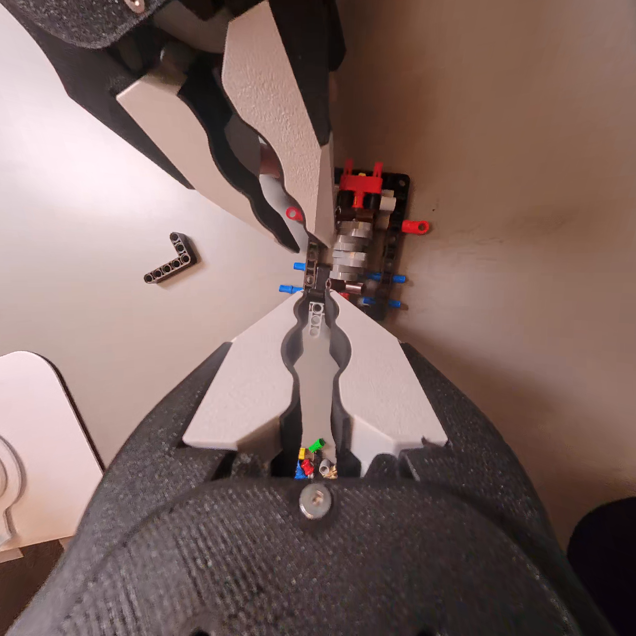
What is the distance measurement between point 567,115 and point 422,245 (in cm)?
10.2

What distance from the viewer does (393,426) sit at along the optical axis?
68mm

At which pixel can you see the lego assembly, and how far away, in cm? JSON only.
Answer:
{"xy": [354, 247], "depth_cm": 14.8}

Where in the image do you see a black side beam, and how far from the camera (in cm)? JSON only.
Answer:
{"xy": [312, 271], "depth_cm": 17.4}

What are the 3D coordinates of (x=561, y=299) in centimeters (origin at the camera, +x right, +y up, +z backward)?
(15.2, 1.1, -16.6)

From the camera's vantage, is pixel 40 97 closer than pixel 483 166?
No

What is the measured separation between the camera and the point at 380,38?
0.156 metres

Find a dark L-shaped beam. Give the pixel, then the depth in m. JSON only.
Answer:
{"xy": [176, 264], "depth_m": 0.189}

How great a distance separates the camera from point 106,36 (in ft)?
0.261

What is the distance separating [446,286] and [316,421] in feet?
0.432

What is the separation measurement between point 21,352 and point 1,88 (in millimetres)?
192

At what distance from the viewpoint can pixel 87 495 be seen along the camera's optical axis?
231 millimetres

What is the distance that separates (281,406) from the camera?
0.072m

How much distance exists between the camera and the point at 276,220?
14.9 cm

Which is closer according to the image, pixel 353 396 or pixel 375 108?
pixel 353 396

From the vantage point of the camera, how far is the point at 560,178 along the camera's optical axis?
156 mm

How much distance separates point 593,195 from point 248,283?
21.7 cm

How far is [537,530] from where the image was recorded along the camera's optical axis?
1.96 inches

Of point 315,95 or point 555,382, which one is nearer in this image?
point 315,95

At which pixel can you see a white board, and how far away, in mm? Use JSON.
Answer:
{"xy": [34, 430], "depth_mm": 227}

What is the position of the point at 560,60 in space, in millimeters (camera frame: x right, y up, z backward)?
(134, 142, -147)
